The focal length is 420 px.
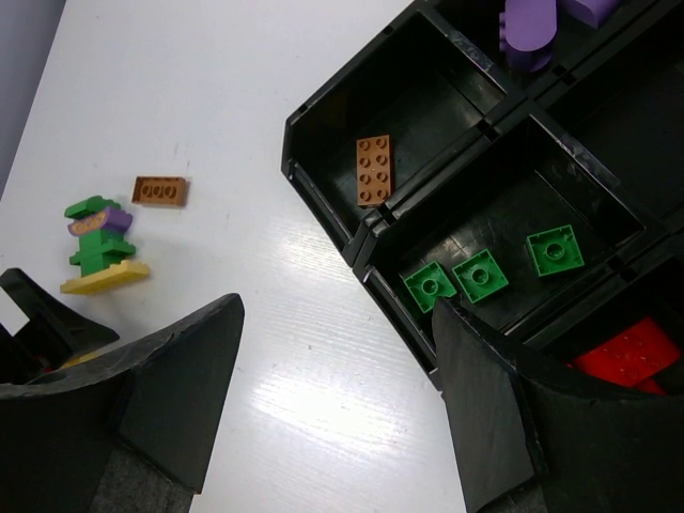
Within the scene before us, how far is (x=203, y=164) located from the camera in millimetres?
461

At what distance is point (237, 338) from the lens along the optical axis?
0.14 meters

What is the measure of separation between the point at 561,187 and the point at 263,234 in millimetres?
271

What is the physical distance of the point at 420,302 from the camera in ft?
1.11

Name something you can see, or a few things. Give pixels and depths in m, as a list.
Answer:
- black divided tray (321, 107): 0.340 m
- red brick (631, 353): 0.283 m

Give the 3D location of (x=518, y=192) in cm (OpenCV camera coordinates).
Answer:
(13.9, -5.1, 34.5)

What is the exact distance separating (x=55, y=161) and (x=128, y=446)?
601 millimetres

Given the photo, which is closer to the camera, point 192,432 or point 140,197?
point 192,432

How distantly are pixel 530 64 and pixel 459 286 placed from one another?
0.20 m

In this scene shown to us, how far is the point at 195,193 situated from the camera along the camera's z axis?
0.46 meters

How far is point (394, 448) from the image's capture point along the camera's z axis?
1.141 ft

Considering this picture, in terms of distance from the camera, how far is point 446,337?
0.417 feet

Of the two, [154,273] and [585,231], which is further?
[154,273]

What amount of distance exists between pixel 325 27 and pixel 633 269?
14.60 inches

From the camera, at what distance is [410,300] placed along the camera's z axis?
339 millimetres

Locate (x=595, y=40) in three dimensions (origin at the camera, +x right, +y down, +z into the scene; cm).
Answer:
(16.2, -14.2, 27.4)

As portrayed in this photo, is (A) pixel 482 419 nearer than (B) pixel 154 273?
Yes

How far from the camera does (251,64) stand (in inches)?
18.26
